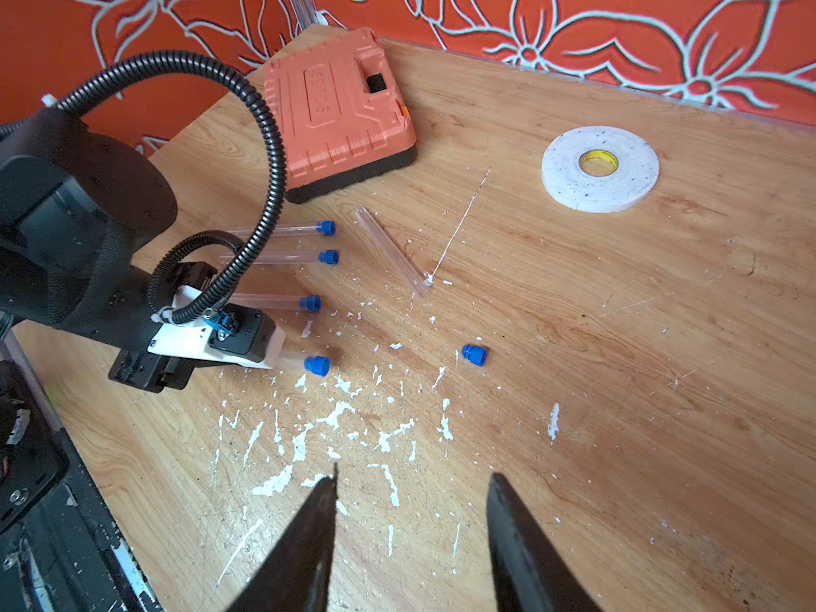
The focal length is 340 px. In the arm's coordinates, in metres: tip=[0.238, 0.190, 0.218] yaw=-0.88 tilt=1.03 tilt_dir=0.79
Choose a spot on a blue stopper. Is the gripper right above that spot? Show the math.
Blue stopper: at (476, 353)
Spot straight below the gripper: (459, 516)
Offset right in the picture ≈ 0.024 m
Offset up in the picture ≈ 0.118 m
Picture right, in the arm's axes = (cos(yaw), sin(yaw)) = (cos(-0.88), sin(-0.88)) = (0.637, -0.771)
Picture up, in the arm's axes = (-sin(yaw), cos(yaw)) = (0.771, 0.637)
Move = offset right × picture right + offset up × picture up = 0.024 × (0.637, -0.771) + 0.118 × (0.771, 0.637) = (0.106, 0.057) m
Goal = tip + move = (0.238, 0.190) + (0.106, 0.057) = (0.344, 0.247) m
Length of the move = √(0.106² + 0.057²) = 0.120 m
Lined up (within 0.02 m)? 0.120 ≥ 0.02, so no
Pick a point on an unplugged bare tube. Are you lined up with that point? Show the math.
Unplugged bare tube: at (363, 215)
Spot straight below the gripper: (459, 516)
Offset right in the picture ≈ -0.098 m
Offset up in the picture ≈ 0.303 m
Picture right, in the arm's axes = (cos(yaw), sin(yaw)) = (cos(-0.88), sin(-0.88)) = (0.637, -0.771)
Picture up, in the arm's axes = (-sin(yaw), cos(yaw)) = (0.771, 0.637)
Move = offset right × picture right + offset up × picture up = -0.098 × (0.637, -0.771) + 0.303 × (0.771, 0.637) = (0.171, 0.269) m
Goal = tip + move = (0.238, 0.190) + (0.171, 0.269) = (0.409, 0.459) m
Length of the move = √(0.171² + 0.269²) = 0.319 m
Lined up (within 0.02 m)? 0.319 ≥ 0.02, so no
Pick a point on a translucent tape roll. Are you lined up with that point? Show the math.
Translucent tape roll: at (584, 192)
Spot straight below the gripper: (459, 516)
Offset right in the picture ≈ 0.159 m
Offset up in the picture ≈ 0.290 m
Picture right, in the arm's axes = (cos(yaw), sin(yaw)) = (cos(-0.88), sin(-0.88)) = (0.637, -0.771)
Picture up, in the arm's axes = (-sin(yaw), cos(yaw)) = (0.771, 0.637)
Move = offset right × picture right + offset up × picture up = 0.159 × (0.637, -0.771) + 0.290 × (0.771, 0.637) = (0.325, 0.062) m
Goal = tip + move = (0.238, 0.190) + (0.325, 0.062) = (0.563, 0.252) m
Length of the move = √(0.325² + 0.062²) = 0.331 m
Lined up (within 0.02 m)? 0.331 ≥ 0.02, so no
